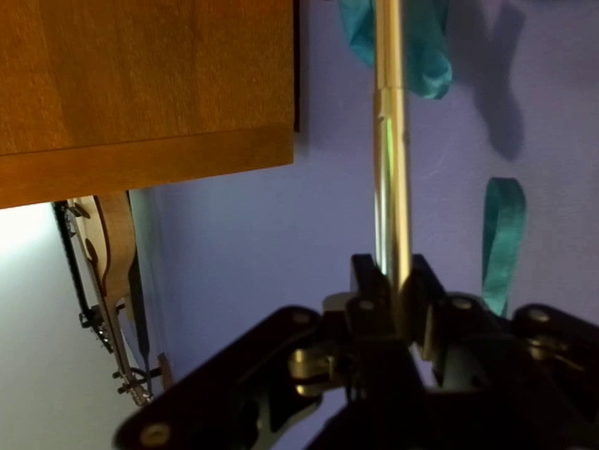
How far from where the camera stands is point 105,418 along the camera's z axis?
149.4 centimetres

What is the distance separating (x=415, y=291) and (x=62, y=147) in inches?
9.56

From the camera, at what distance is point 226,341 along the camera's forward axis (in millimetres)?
745

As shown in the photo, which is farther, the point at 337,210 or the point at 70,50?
the point at 337,210

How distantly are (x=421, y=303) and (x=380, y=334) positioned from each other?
0.034 metres

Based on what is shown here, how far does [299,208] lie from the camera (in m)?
0.442

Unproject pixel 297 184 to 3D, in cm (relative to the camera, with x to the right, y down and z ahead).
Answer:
(-0.1, -3.8, 43.3)

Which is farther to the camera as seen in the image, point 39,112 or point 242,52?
point 242,52

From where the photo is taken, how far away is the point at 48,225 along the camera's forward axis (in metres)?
2.773

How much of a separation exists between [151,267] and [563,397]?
1.084 m

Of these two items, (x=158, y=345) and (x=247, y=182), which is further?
(x=158, y=345)

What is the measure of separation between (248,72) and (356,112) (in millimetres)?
85

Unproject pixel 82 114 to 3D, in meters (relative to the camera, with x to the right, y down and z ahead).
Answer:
(-0.134, -0.068, 0.285)

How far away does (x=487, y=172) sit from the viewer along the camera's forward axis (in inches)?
10.13

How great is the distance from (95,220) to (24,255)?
182.7 centimetres

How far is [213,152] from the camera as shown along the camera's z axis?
0.341 m

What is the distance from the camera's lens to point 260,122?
1.166 feet

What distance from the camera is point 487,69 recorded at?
242mm

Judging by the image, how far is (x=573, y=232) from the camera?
22.4cm

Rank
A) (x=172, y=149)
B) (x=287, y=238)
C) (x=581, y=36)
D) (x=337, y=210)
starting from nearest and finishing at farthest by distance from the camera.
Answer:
(x=581, y=36)
(x=172, y=149)
(x=337, y=210)
(x=287, y=238)

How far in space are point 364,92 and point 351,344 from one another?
0.818 ft

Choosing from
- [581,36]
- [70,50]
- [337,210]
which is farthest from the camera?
[337,210]

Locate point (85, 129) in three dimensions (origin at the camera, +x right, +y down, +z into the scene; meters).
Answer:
(-0.134, -0.060, 0.289)
